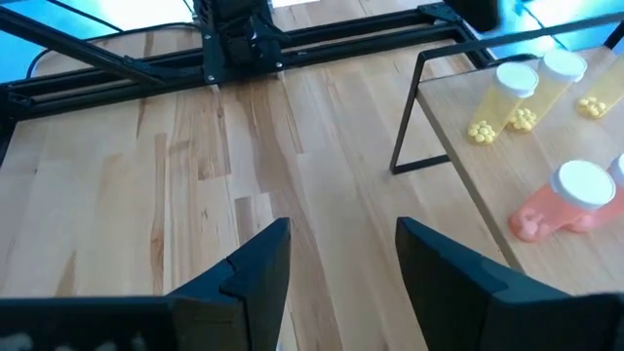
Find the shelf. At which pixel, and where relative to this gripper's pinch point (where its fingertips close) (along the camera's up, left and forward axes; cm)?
(478, 172), offset (2.1, -11.0, 12.8)

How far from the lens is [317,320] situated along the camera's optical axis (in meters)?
0.322

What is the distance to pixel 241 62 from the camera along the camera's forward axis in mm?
489

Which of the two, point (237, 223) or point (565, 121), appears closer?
point (565, 121)

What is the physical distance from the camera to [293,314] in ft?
1.067

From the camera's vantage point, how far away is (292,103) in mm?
480

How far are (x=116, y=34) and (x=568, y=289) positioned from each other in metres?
0.739

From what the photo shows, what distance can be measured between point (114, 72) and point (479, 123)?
0.478 metres

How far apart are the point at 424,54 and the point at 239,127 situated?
0.282m

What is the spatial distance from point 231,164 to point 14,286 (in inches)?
10.74

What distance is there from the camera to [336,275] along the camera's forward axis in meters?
0.345

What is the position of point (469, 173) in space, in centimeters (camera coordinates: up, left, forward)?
(0.2, -11.4, 23.8)

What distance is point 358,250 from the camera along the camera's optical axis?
14.12 inches

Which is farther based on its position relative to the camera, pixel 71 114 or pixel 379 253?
pixel 71 114

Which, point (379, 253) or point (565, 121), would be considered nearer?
point (565, 121)

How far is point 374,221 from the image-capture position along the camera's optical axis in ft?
1.233

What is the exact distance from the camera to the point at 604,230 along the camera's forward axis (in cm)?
21.1

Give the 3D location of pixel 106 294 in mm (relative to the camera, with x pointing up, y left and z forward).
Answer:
(-130, 231, 341)
